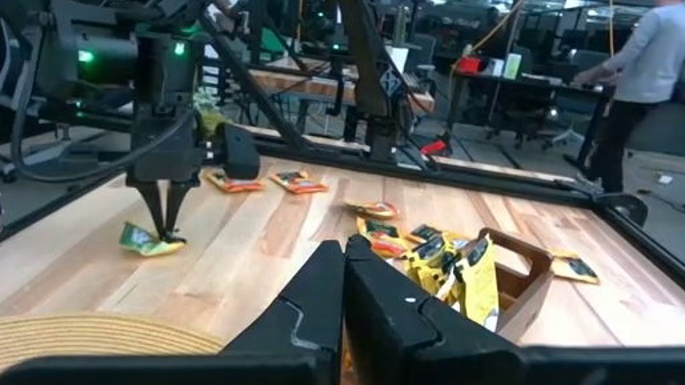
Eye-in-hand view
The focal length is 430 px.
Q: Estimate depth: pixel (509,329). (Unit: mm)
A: I'd estimate 340 millimetres.
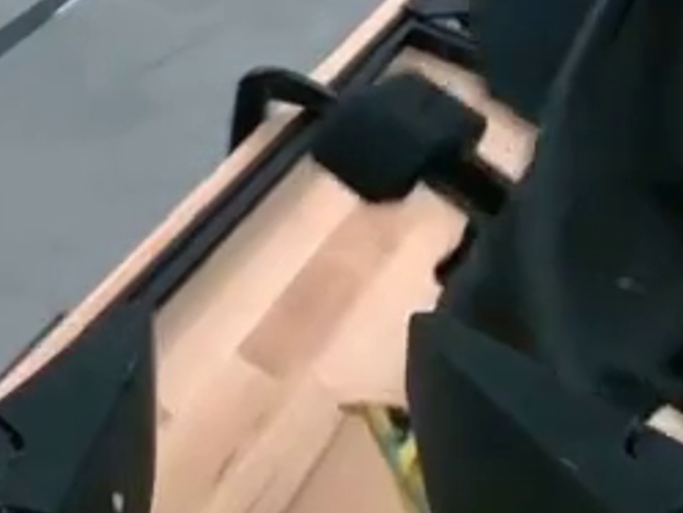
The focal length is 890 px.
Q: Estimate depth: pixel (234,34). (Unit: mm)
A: I'd estimate 2161 millimetres.
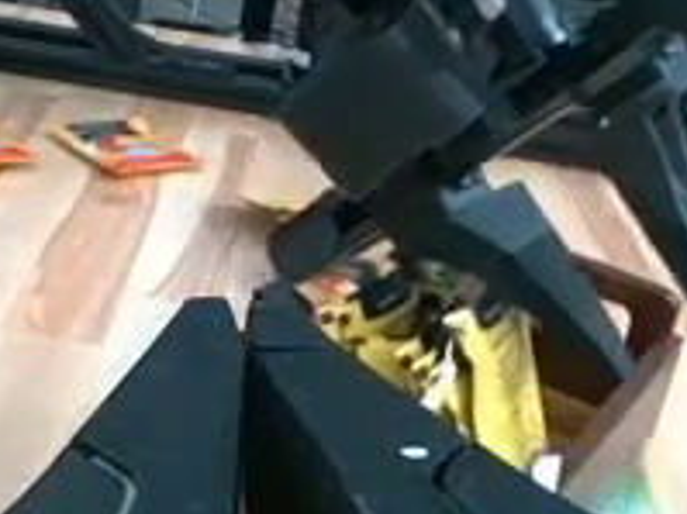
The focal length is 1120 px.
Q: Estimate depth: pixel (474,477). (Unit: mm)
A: I'd estimate 74 millimetres.
